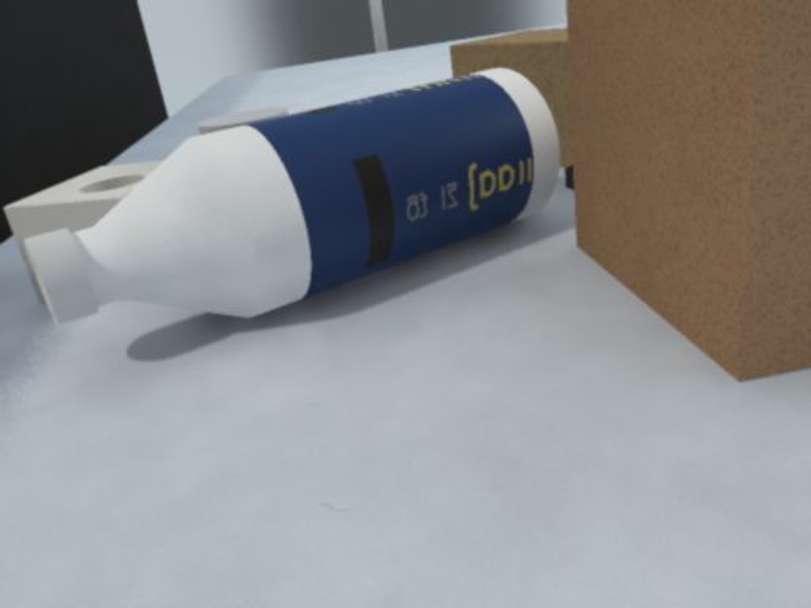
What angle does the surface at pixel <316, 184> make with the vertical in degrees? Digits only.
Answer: 25
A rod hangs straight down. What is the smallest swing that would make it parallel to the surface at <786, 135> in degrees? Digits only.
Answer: 0
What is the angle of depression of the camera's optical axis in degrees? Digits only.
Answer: 23
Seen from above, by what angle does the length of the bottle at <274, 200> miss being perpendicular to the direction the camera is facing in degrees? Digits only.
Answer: 34
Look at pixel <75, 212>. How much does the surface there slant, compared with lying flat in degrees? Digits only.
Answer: 90
